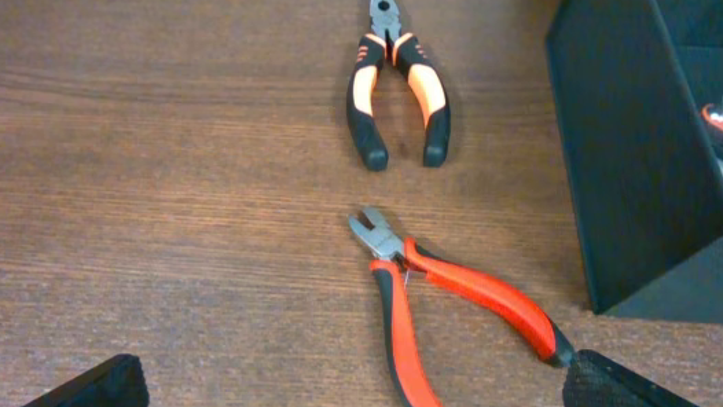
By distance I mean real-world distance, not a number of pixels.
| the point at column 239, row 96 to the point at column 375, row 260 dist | 130 millimeters |
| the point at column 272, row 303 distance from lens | 197 millimeters |
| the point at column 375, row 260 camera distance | 208 millimeters |
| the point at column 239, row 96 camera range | 262 millimeters |
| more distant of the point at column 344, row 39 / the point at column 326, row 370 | The point at column 344, row 39 |
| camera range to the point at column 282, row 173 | 233 millimeters |
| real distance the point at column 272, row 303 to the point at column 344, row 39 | 177 millimeters |
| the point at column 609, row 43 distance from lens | 204 millimeters |
